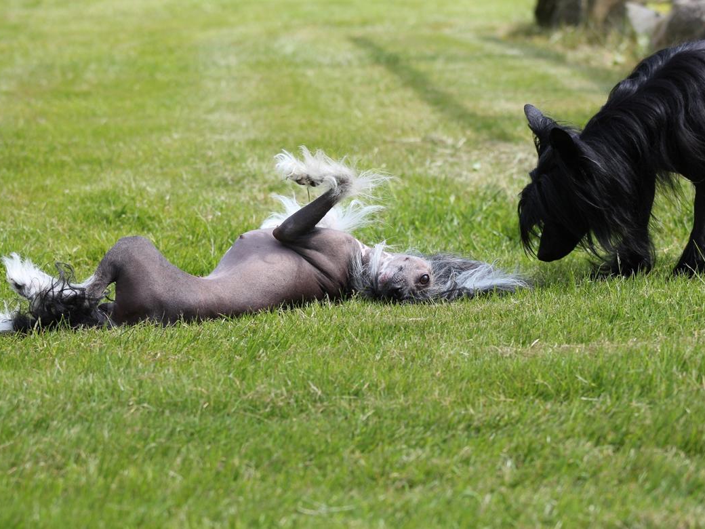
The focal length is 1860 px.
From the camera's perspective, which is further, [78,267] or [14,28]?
[14,28]

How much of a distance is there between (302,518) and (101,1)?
48.3m

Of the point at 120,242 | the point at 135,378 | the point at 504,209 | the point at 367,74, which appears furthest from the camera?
the point at 367,74

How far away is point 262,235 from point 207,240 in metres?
1.93

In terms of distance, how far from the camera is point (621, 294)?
883cm

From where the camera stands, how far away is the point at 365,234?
1183 centimetres

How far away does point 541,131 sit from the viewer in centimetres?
922

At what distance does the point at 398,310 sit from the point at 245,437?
311 cm

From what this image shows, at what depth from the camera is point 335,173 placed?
9.37 m

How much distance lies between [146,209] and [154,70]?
1578 centimetres

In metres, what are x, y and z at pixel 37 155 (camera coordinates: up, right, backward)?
(0.97, -2.80, -16.49)

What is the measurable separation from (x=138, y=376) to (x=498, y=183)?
320 inches

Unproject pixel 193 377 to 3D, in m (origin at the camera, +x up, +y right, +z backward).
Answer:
(-0.42, -0.59, -6.89)

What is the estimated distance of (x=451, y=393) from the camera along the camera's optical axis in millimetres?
6550

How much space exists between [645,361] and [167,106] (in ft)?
52.8

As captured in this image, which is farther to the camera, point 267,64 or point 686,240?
point 267,64

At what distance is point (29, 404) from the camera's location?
6.27 m

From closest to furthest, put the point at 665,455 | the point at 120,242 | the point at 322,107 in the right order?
the point at 665,455
the point at 120,242
the point at 322,107

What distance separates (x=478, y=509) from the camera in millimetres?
5125

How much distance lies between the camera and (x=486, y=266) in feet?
32.6

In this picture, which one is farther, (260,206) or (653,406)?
(260,206)

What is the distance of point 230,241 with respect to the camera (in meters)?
11.6

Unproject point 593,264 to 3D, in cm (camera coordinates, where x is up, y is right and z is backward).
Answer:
(0, 133, -1029)
